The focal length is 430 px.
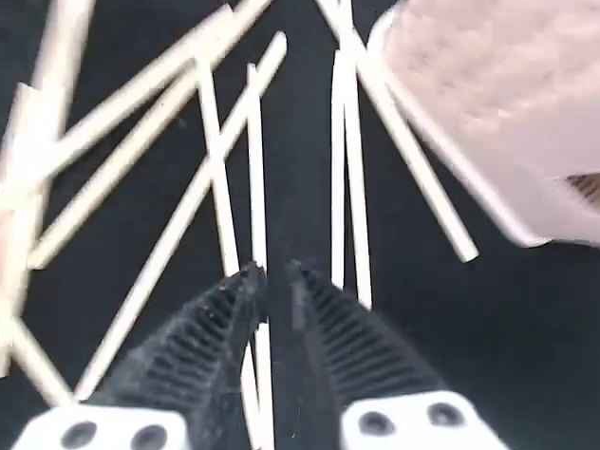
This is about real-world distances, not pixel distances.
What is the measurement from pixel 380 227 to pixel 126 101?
133 mm

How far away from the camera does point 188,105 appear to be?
199mm

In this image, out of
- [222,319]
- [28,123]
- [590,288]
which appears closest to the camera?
[222,319]

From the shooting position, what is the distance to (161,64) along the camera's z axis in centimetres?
19.6

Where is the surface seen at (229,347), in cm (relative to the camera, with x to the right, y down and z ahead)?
(-1.6, 2.8, 9.9)

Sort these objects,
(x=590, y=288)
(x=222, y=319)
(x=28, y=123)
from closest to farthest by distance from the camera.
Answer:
(x=222, y=319)
(x=28, y=123)
(x=590, y=288)

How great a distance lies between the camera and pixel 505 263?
0.223 metres

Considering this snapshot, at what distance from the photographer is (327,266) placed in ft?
0.690

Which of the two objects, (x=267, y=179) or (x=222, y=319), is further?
(x=267, y=179)

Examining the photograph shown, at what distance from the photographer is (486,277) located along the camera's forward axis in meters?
0.222

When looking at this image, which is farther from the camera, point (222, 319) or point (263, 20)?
point (263, 20)

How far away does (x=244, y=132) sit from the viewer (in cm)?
20.2

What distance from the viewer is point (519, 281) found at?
0.736 ft

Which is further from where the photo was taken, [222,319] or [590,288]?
[590,288]

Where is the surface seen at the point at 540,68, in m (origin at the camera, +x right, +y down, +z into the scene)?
(0.075, -0.049, 0.135)

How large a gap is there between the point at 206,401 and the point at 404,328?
0.153m

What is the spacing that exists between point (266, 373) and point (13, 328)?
116 millimetres

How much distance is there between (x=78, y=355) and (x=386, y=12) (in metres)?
0.217

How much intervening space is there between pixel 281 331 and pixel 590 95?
0.154 meters

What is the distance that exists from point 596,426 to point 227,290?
235mm

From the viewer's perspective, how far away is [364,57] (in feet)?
0.683

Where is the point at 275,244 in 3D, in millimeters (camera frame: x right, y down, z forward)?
(-12, 9, 206)

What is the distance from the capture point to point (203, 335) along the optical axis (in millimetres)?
101
